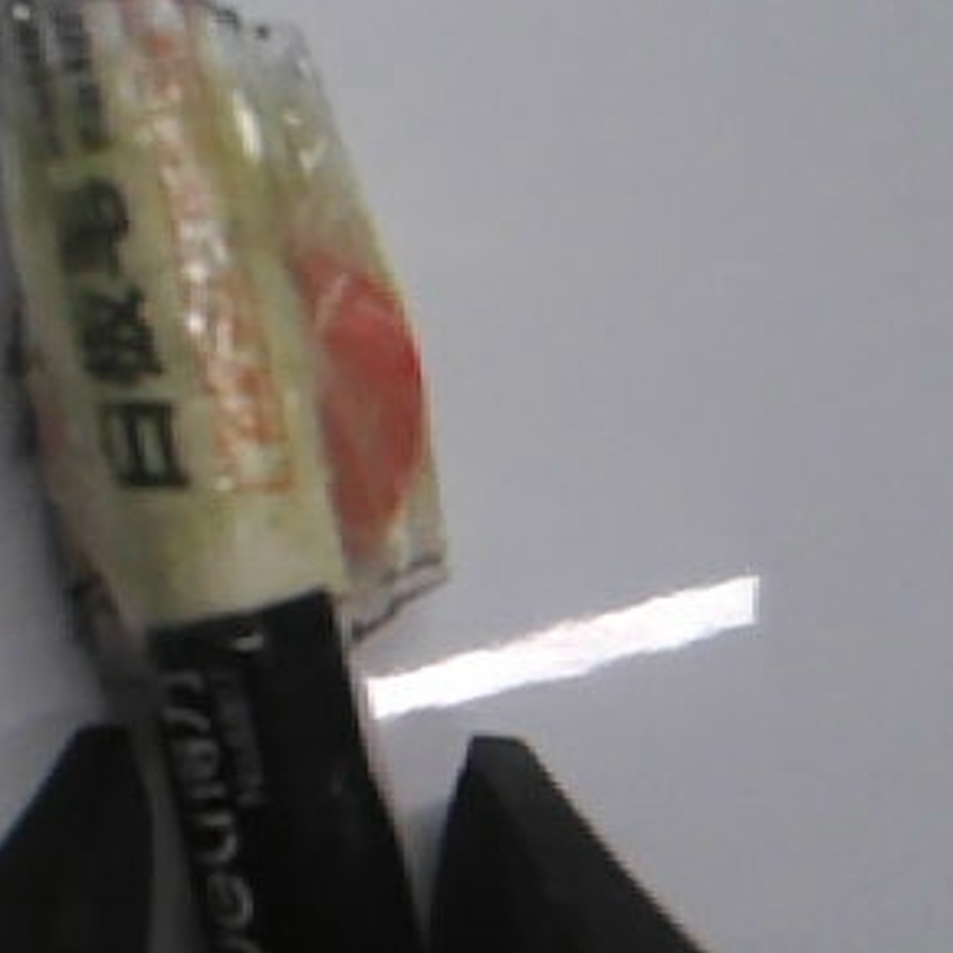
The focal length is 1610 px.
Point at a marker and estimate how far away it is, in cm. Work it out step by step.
Pixel: (182, 343)
Endpoints: (52, 486), (341, 410)
Size in the image = √((341 - 52)² + (486 - 410)²) = 299 px
True size ≈ 2.0 cm
Depth = focal length × true size / size in the image = 1610 × 2.0 / 299 = 10.8 cm
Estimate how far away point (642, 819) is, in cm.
12.6
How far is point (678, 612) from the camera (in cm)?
12.8
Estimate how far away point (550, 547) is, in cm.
12.7
